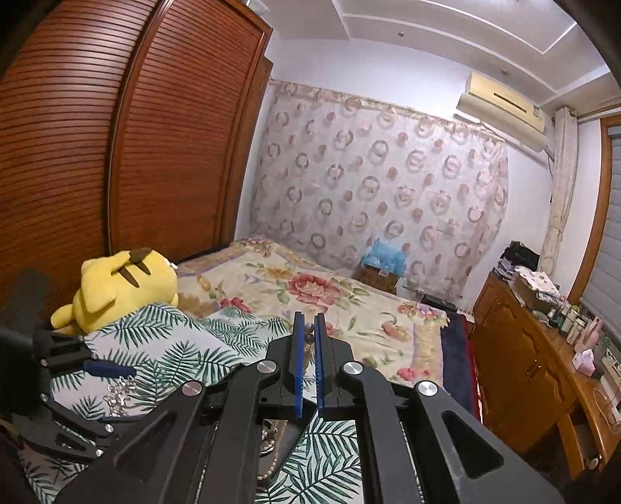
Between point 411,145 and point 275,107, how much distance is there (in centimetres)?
130.1

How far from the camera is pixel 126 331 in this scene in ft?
1.109

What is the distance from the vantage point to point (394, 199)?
1874mm

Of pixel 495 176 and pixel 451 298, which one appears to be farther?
pixel 451 298

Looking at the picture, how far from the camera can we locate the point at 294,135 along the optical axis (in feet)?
6.461

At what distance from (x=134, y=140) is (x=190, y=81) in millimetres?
360

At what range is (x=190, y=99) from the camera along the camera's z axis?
0.771m

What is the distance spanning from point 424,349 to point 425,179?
140.2cm

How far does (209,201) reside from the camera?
3.913ft

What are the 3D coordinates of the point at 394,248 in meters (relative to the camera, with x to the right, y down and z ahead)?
(0.736, -0.116, 1.985)

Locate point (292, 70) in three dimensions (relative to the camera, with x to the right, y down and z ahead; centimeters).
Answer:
(-16.1, -187.8, 178.6)

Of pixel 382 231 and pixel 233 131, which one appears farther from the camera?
pixel 382 231

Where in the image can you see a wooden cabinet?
(524,365)

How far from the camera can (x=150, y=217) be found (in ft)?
2.822

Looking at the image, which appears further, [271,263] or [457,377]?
[271,263]

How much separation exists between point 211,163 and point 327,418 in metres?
1.275

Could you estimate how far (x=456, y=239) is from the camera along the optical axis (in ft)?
5.686

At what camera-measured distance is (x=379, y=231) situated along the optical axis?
6.567 feet
